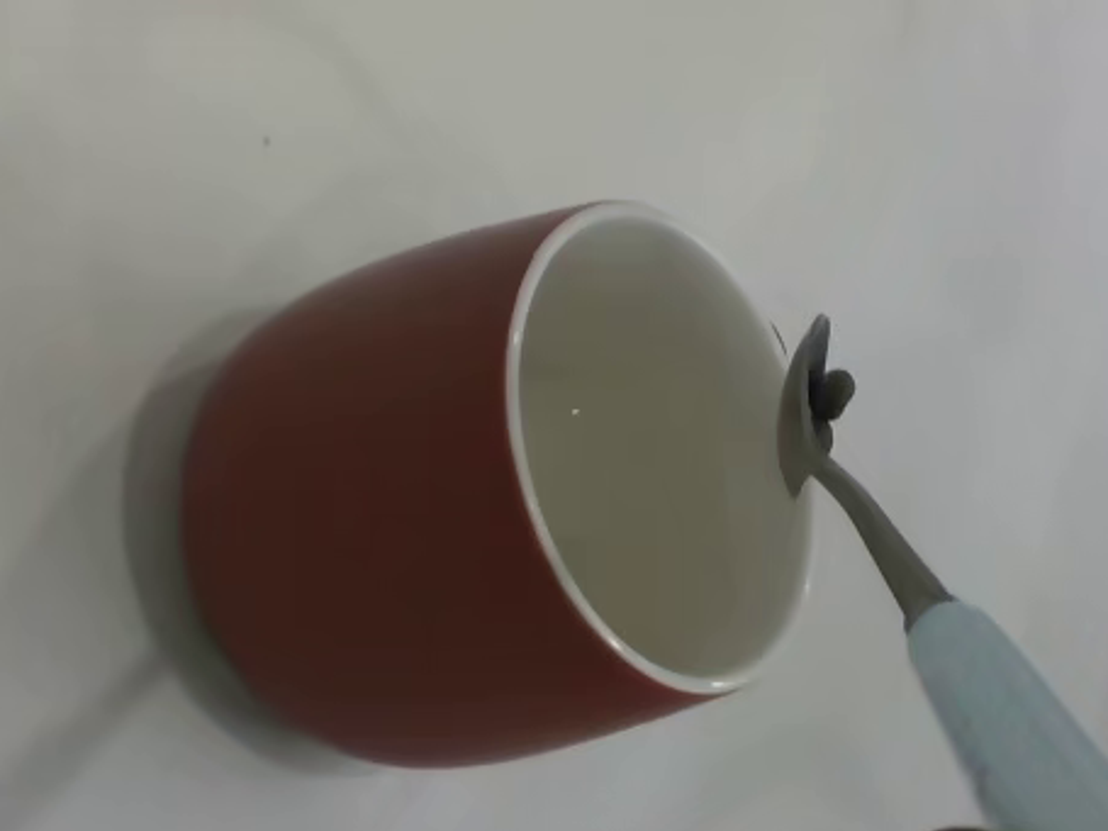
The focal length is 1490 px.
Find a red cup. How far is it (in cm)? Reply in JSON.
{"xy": [493, 525], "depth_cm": 21.7}
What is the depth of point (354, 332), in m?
0.242
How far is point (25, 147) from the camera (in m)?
0.265
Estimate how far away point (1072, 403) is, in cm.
58.1
